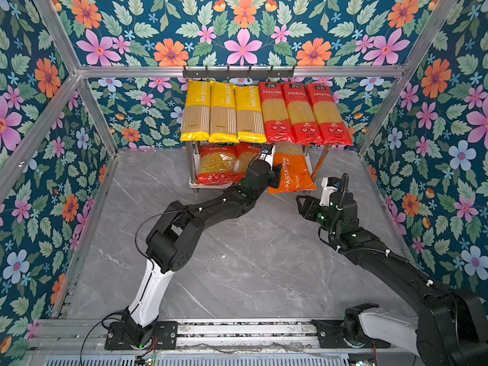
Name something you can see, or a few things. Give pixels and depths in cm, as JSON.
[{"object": "metal hook rail", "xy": [249, 74], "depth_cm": 93.3}, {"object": "white two-tier shelf", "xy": [193, 183], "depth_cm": 103.0}, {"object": "aluminium base rail", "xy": [300, 337], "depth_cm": 76.5}]
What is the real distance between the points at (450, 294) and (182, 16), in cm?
94.0
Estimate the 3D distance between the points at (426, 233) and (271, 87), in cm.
73.1
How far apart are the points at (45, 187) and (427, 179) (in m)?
1.265
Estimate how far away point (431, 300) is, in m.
0.433
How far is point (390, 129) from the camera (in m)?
1.066
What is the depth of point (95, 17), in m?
0.819
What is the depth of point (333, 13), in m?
0.810
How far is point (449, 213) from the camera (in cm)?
80.1
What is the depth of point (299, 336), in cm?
76.8
